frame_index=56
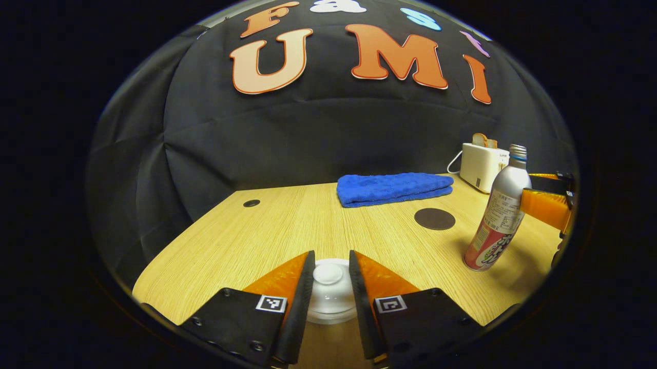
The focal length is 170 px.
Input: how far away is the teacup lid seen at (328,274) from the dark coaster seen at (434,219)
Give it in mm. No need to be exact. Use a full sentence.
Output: The real-world distance between the dark coaster seen at (434,219) and the teacup lid seen at (328,274) is approximately 290 mm.
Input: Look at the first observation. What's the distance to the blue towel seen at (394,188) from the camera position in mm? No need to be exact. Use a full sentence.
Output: Measured from the camera, the blue towel seen at (394,188) is 418 mm away.
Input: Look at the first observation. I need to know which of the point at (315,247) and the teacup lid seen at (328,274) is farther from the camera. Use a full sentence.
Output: Between the teacup lid seen at (328,274) and the point at (315,247), the one that lies farther from the camera is the point at (315,247).
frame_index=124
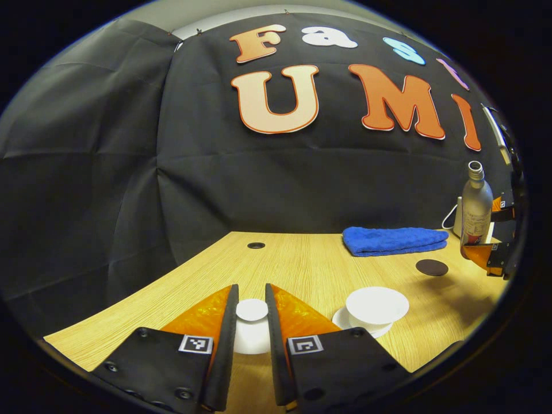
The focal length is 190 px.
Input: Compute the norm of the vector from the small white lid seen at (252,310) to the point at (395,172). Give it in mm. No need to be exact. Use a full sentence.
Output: The direct distance between the small white lid seen at (252,310) and the point at (395,172) works out to 648 mm.
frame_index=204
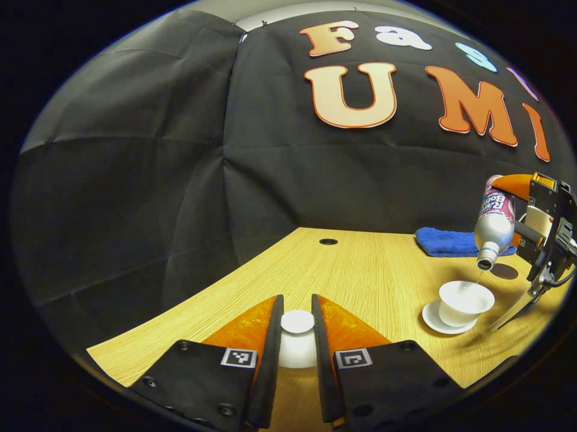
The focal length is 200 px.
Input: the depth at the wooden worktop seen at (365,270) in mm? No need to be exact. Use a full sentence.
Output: From the lens, the wooden worktop seen at (365,270) is about 374 mm away.
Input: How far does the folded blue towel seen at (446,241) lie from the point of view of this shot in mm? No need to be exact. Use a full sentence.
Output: The folded blue towel seen at (446,241) sits 402 mm from the camera.
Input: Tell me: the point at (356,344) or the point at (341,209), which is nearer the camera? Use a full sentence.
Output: Between the point at (341,209) and the point at (356,344), the nearer to the camera turns out to be the point at (356,344).
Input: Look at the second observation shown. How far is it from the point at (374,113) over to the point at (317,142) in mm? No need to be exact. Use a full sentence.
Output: The point at (374,113) and the point at (317,142) are 256 mm apart.
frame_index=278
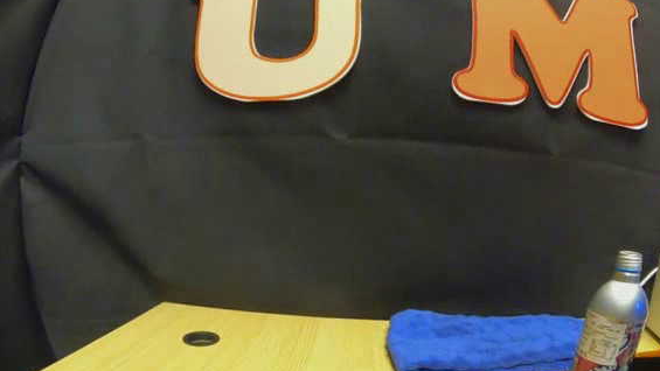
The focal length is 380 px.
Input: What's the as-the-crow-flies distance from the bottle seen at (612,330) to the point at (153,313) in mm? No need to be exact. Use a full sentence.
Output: From the bottle seen at (612,330) to the point at (153,313) it is 659 mm.
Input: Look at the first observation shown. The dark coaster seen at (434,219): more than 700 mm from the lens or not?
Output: No
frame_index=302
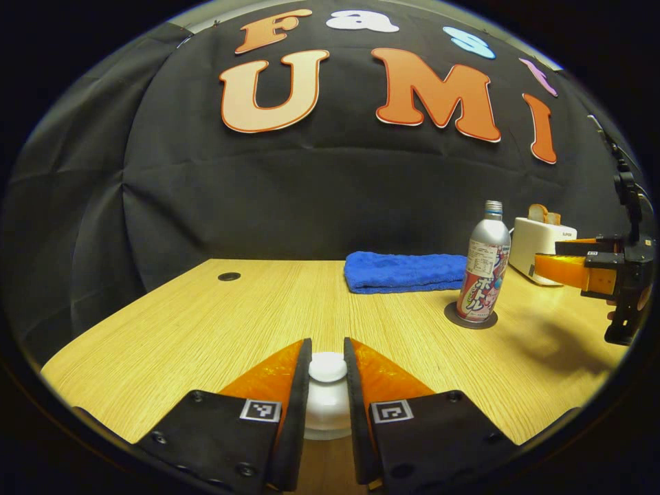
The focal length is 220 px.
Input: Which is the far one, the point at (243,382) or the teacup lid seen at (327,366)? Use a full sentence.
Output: Out of the point at (243,382) and the teacup lid seen at (327,366), the one further from the camera is the teacup lid seen at (327,366).
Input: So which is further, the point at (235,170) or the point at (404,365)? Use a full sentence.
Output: Between the point at (235,170) and the point at (404,365), the one lying at greater depth is the point at (235,170).
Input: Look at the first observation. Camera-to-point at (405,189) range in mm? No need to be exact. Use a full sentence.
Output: In camera coordinates, the point at (405,189) has a depth of 406 mm.
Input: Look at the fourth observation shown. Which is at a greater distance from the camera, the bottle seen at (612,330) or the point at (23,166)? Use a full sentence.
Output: Of the bottle seen at (612,330) and the point at (23,166), the camera is farther from the point at (23,166).
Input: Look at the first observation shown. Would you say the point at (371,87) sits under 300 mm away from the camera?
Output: No
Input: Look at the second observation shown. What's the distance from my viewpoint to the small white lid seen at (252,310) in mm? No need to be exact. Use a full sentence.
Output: The camera depth at the small white lid seen at (252,310) is 100 mm.
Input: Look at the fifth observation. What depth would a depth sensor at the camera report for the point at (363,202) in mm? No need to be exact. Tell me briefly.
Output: The camera depth at the point at (363,202) is 543 mm.
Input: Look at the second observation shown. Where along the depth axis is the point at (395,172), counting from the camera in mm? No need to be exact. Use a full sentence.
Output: From where the picture was taken, the point at (395,172) is about 535 mm away.
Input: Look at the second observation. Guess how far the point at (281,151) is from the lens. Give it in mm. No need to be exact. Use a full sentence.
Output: The point at (281,151) lies at roughly 595 mm from the camera.
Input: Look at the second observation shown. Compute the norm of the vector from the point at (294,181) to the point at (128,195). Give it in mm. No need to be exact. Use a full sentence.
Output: The point at (128,195) lies at a distance from the point at (294,181) of about 564 mm.
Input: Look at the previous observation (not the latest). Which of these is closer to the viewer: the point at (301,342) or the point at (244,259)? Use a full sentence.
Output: Looking at the point at (301,342) and the point at (244,259), what sits nearer the lens is the point at (301,342).
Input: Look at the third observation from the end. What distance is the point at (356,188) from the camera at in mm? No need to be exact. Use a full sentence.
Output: Looking through the camera, the point at (356,188) is about 599 mm away.
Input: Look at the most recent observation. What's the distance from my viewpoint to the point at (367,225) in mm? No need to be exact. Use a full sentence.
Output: Measured from the camera, the point at (367,225) is 565 mm away.
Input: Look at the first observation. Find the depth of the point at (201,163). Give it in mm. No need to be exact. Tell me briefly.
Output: The point at (201,163) is at a depth of 498 mm.
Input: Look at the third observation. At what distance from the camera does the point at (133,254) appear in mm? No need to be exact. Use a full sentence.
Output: Relative to the camera, the point at (133,254) sits at a depth of 359 mm.
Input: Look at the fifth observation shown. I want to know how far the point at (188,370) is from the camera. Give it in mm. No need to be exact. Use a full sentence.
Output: Seen from the camera, the point at (188,370) lies at a depth of 178 mm.
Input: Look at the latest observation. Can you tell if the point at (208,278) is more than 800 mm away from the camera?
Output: No
